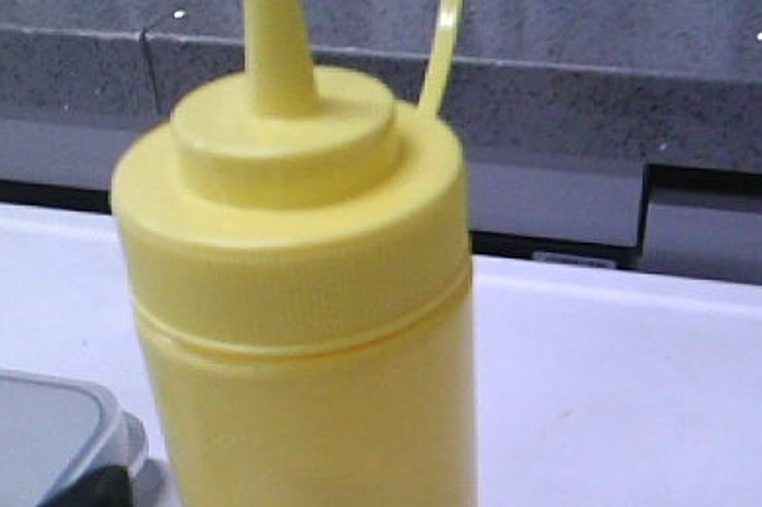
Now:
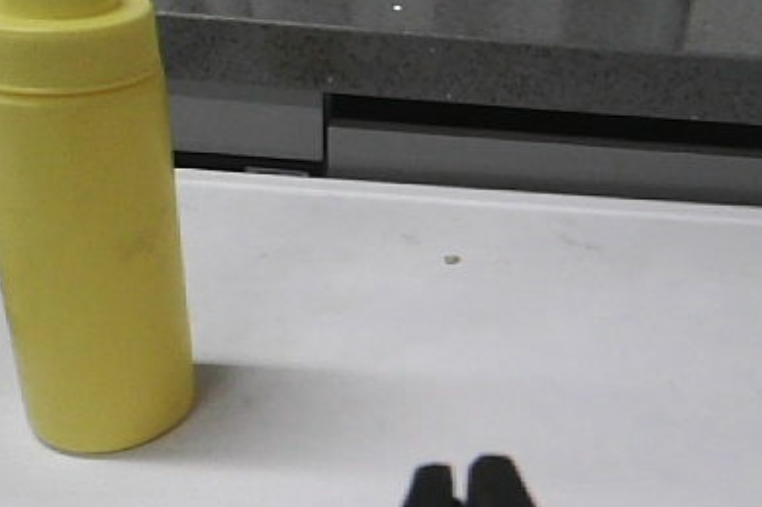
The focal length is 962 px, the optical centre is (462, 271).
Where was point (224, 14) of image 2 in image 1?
[522, 57]
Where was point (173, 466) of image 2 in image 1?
out of view
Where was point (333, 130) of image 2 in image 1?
[656, 207]
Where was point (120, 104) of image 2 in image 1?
[402, 359]
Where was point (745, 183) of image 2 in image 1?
out of view
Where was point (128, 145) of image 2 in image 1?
[412, 422]
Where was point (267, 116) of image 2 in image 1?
[568, 186]
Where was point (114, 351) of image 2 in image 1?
out of view
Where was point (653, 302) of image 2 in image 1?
out of view
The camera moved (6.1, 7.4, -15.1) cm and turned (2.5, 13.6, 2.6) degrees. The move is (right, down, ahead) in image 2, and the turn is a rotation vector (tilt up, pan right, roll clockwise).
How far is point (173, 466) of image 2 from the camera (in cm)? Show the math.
In image 1: out of view, so can't triangulate
Depth ≈ 35.8 cm
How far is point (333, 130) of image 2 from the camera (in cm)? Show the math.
In image 1: (656, 207)
Lens distortion: small
With the camera's turn undone = (656, 207) rotated by (-2.5, -13.6, -2.6) degrees = (423, 247)
Disparity in y = 247 − 130 = 117 px
Pixels from centre = 247 − 271 = -24 px
Depth = (focal length × move down − pixels from centre × move ahead) / disparity = (962 × 7.4 − (-24) × (-15.1)) / 117 = (7118.8 − 362.4) / 117 = 6756.4 / 117 = 57.7 cm
